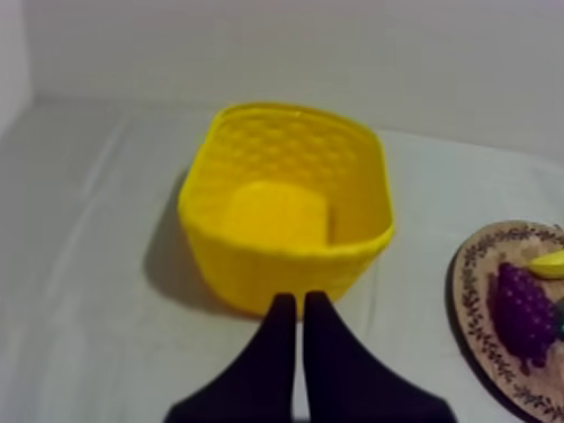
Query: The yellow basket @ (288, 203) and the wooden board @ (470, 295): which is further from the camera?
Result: yellow basket
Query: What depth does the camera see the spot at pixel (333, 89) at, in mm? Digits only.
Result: 682
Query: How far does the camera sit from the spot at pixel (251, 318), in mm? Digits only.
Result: 424
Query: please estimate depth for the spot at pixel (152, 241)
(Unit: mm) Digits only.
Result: 482
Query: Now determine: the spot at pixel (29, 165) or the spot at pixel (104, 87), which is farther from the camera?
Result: spot at pixel (104, 87)
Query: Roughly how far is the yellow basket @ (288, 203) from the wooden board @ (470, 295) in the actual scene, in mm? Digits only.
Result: 250
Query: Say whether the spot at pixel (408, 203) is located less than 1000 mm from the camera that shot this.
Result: Yes.
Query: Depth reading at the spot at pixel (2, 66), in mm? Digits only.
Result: 558
